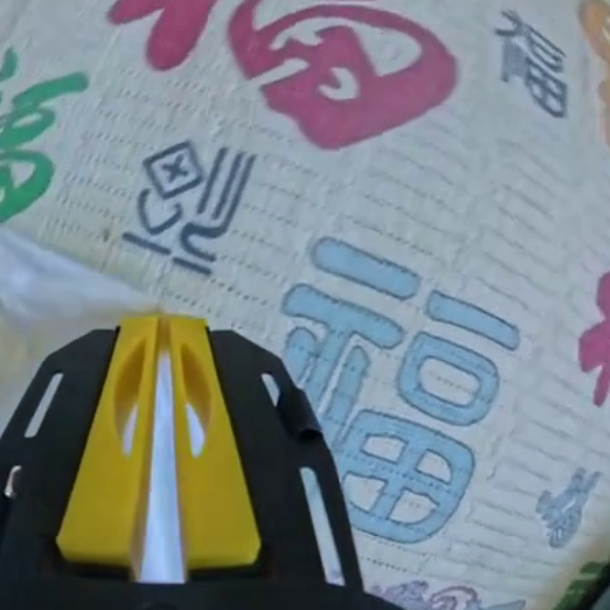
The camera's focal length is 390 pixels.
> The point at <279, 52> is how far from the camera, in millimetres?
Around 181 millimetres.
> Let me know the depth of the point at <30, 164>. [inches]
6.6 inches or so.
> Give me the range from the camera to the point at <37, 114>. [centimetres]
That's 16.7 centimetres.
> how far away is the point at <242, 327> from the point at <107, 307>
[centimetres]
About 6.6 centimetres.
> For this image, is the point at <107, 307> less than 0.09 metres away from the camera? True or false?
False
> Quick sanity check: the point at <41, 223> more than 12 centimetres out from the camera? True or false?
True
